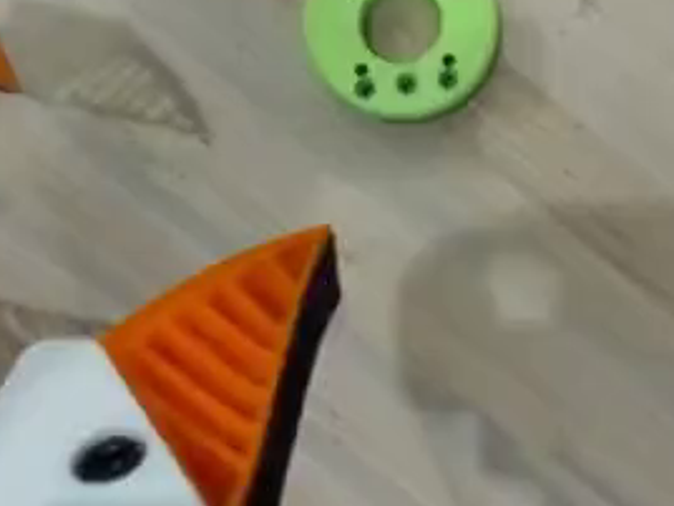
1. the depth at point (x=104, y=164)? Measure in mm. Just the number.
468
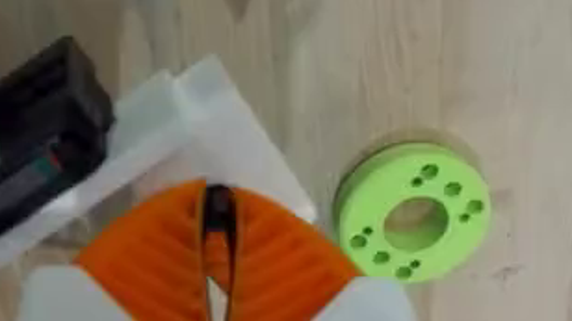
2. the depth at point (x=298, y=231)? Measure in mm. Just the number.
176
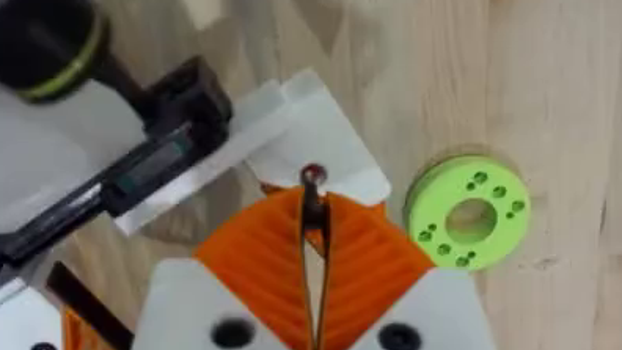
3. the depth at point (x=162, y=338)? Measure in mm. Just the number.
134
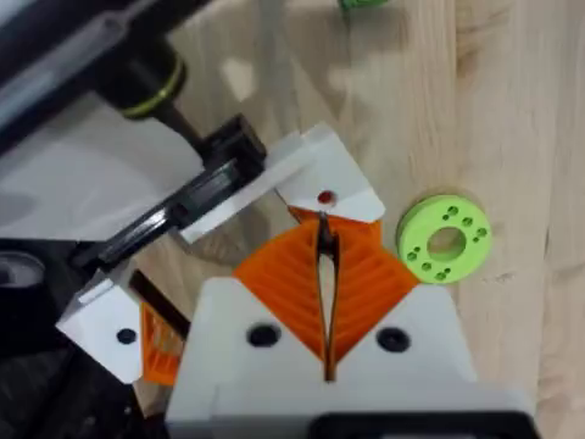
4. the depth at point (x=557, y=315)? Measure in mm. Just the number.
476
